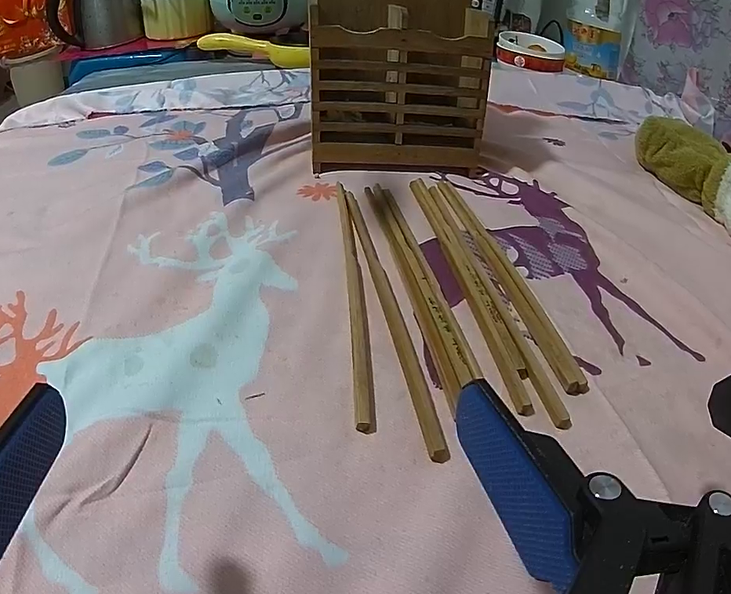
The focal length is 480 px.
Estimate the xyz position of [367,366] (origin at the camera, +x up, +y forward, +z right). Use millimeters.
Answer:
(-32, 218, 1)

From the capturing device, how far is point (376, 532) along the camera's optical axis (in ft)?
0.52

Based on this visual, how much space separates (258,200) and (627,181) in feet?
1.15

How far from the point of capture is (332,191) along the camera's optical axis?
1.142 ft

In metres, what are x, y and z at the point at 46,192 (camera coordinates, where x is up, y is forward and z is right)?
(0.081, 0.316, -0.251)

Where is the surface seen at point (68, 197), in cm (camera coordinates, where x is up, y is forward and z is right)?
(7.4, 31.2, -22.4)

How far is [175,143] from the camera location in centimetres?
39.9

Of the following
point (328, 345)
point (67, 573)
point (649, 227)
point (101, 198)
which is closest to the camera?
point (67, 573)

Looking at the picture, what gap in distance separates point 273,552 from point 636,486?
0.497 feet

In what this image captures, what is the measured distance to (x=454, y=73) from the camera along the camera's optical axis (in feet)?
1.12

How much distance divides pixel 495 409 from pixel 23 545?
0.16 m

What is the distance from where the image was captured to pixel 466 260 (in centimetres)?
28.7

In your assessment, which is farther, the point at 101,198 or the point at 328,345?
the point at 101,198

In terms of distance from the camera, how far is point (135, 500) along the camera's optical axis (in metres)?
0.15

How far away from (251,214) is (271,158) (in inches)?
3.77

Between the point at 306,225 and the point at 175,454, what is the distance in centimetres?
17.7

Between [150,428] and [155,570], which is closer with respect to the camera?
[155,570]

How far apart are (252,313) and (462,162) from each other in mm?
237

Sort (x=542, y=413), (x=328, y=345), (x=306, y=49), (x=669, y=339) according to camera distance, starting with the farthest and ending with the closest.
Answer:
(x=306, y=49)
(x=669, y=339)
(x=328, y=345)
(x=542, y=413)

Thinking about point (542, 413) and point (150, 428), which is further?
point (542, 413)

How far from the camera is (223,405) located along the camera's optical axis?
0.19m

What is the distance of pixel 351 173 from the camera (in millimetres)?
375

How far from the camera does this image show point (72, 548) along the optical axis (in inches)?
5.04
